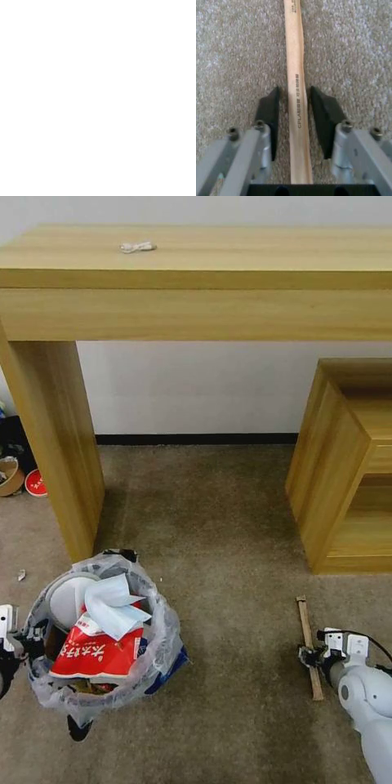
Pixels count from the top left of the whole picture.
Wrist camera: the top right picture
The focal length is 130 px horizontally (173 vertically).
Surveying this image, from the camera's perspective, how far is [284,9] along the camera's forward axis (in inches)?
6.23

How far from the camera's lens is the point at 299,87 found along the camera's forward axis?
0.119 m

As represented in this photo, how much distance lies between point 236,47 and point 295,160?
0.117 m

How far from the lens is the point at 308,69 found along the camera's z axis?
5.66 inches

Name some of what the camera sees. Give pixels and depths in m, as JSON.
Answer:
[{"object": "stick", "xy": [295, 68], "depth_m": 0.122}]

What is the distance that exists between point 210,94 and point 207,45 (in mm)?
47

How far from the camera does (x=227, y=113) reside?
0.459 ft

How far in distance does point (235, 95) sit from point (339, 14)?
13.5 centimetres

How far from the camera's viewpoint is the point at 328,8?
0.504 ft

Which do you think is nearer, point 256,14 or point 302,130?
point 302,130

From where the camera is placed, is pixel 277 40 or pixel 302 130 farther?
pixel 277 40

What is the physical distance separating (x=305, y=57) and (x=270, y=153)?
0.090 meters

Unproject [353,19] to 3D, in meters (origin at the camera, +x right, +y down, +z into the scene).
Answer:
(0.065, -0.065, 0.150)

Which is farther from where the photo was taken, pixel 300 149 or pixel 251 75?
pixel 251 75

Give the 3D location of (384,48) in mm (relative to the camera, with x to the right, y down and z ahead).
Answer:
(92, -38, 142)

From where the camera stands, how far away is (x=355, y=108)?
136 mm

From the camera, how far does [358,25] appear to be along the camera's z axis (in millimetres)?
148

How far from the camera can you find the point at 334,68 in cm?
14.3
